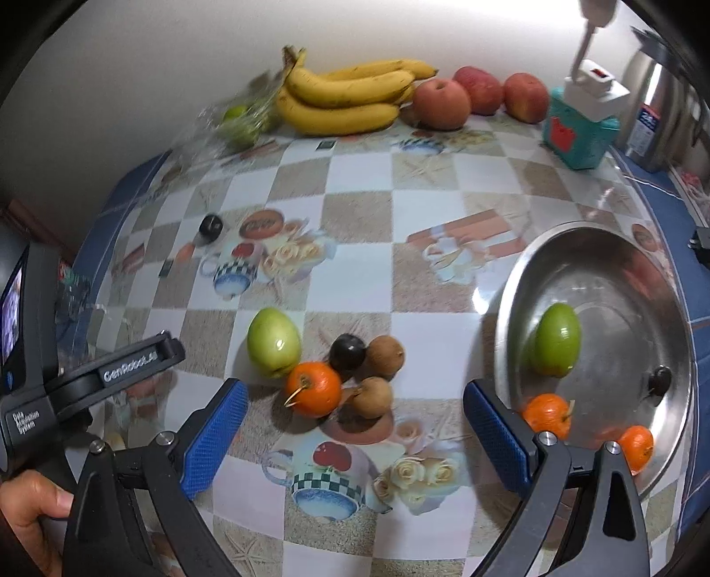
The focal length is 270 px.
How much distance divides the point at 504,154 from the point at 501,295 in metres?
0.184

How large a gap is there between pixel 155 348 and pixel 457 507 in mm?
217

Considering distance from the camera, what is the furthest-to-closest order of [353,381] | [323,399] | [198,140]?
[198,140] → [353,381] → [323,399]

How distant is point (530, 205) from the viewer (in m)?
0.211

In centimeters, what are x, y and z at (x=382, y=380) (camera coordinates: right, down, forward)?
(1.8, 4.7, 16.6)

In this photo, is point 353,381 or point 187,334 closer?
point 353,381

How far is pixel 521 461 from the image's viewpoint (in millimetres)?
60

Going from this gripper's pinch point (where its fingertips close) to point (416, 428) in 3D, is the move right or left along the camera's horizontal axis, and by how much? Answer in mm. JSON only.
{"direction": "right", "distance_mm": 41}

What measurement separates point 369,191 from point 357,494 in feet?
0.846

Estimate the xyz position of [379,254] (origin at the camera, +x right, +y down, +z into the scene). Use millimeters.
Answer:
(21, -42, 221)

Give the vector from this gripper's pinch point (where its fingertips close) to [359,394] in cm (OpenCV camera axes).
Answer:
(0.2, 1.9, 3.2)

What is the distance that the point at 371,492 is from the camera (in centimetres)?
15.3

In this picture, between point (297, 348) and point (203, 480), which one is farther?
point (297, 348)

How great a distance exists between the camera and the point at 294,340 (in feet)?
0.576

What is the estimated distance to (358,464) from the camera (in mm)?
162

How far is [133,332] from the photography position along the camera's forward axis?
247mm

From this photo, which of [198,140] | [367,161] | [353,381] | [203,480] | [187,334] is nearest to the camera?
[203,480]

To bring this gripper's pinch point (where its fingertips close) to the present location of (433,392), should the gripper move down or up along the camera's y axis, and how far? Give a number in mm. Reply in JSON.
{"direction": "down", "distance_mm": 22}

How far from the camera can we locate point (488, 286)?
0.633ft

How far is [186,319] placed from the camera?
0.776 feet

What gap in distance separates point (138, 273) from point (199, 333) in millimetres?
172

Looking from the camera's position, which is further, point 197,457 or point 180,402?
point 180,402

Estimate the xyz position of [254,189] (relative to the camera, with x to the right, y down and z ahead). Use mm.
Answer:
(-117, -137, 286)

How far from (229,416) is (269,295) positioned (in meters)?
0.146

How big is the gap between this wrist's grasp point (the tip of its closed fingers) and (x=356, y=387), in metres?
0.059

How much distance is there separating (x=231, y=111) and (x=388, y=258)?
40.5 centimetres

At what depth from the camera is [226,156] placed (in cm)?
33.9
